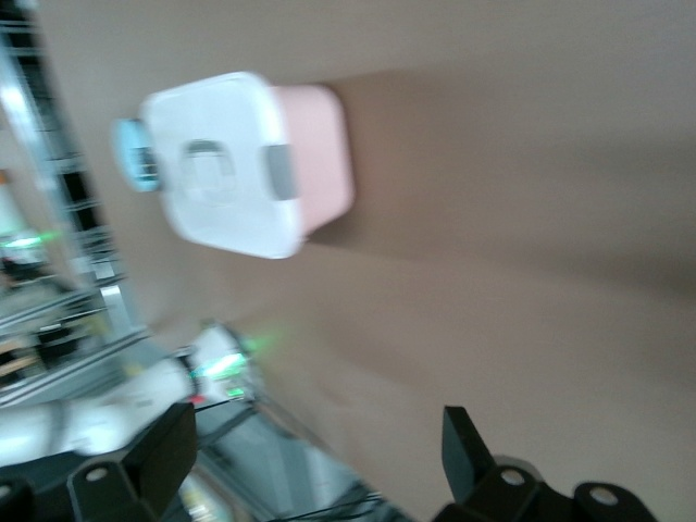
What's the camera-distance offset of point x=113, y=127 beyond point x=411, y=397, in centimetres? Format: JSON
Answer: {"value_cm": 40.9}
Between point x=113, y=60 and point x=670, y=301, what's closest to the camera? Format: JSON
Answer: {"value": "point x=670, y=301"}
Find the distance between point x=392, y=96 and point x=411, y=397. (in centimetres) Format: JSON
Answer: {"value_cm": 47.6}
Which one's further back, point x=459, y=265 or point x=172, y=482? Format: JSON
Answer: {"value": "point x=459, y=265"}
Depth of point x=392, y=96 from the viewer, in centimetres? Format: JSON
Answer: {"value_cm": 53.1}
